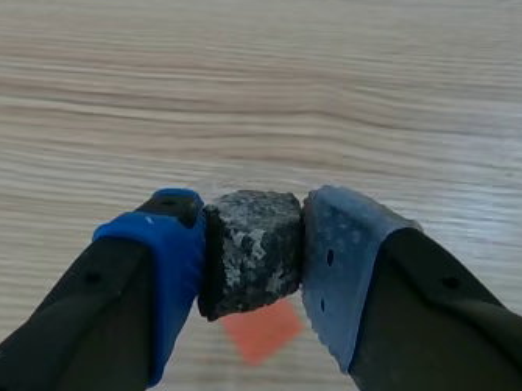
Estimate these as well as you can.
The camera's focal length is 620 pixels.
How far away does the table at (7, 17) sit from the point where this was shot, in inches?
approximately 9.5 inches

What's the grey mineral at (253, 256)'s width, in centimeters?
approximately 2.3 centimeters

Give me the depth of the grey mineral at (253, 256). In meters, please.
approximately 0.138 meters

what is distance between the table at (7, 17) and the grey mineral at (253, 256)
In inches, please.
approximately 6.4 inches

